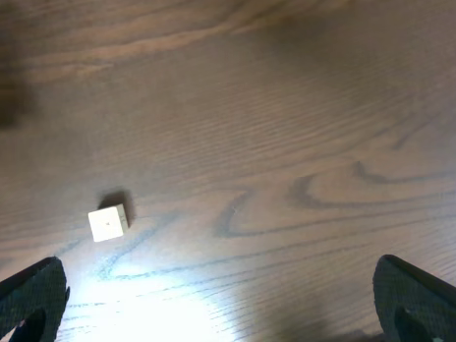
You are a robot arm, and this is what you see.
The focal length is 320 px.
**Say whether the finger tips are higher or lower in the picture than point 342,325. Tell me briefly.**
The finger tips are higher in the picture.

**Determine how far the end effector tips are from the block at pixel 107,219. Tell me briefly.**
0.257 m, roughly.

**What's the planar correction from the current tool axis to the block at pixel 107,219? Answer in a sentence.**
It's 0.112 m left and 0.117 m down.

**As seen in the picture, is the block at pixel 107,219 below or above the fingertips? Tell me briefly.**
In the picture, the block at pixel 107,219 is above the fingertips.

